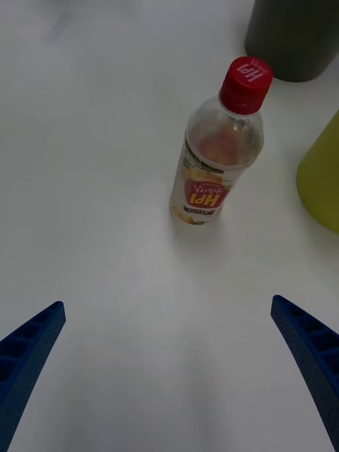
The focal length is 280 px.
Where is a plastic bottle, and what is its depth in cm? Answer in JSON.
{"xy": [216, 152], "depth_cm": 21.8}
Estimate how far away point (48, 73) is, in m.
0.406
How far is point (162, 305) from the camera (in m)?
0.313
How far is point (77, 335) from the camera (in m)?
0.287
